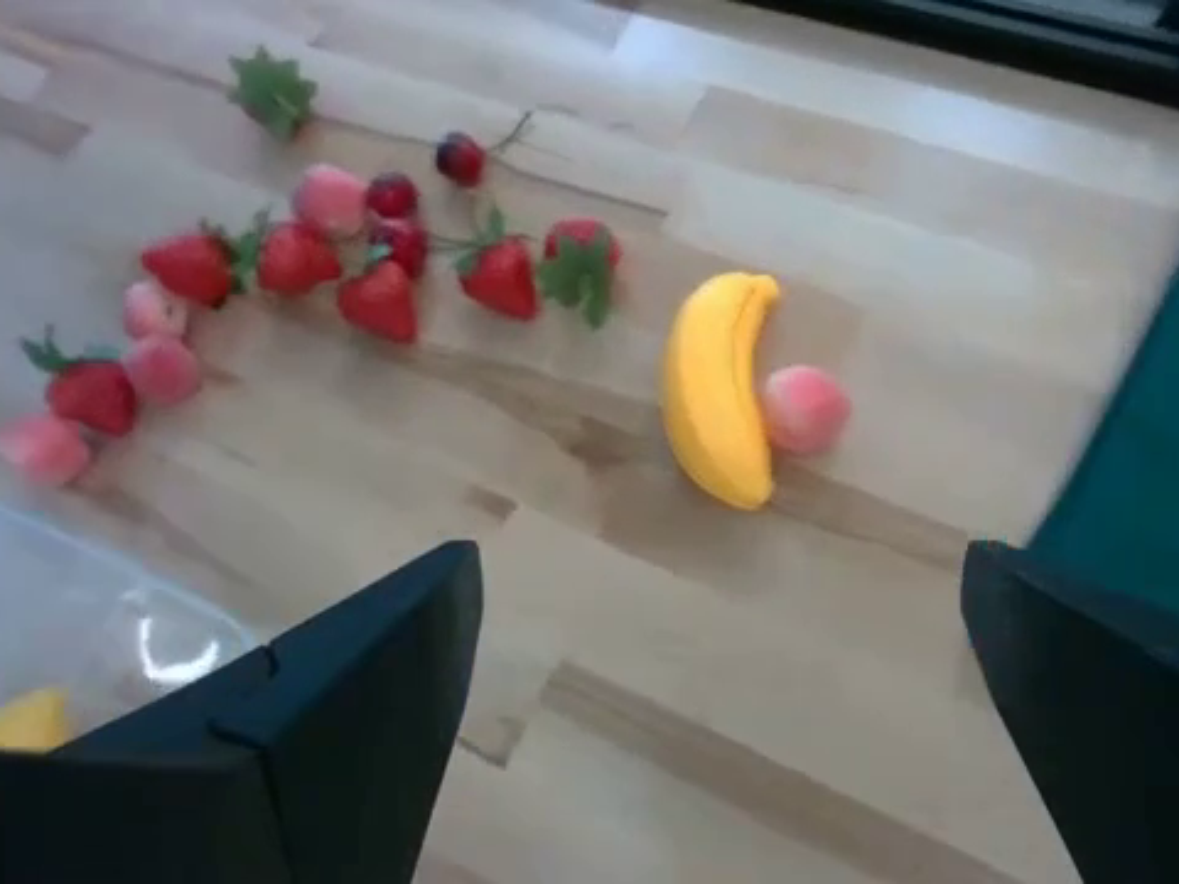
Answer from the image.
Does the pink fruit at (806, 406) have a width larger than 0.07 m? True or false? -> False
Could you tell me how far apart the yellow lemon-like fruit at (25, 725) and the banana at (713, 428) really are in meters? -> Approximately 0.254 m.
Find the distance between the banana at (713, 428) and the camera. Give it in meters. -> 0.283 m, roughly.
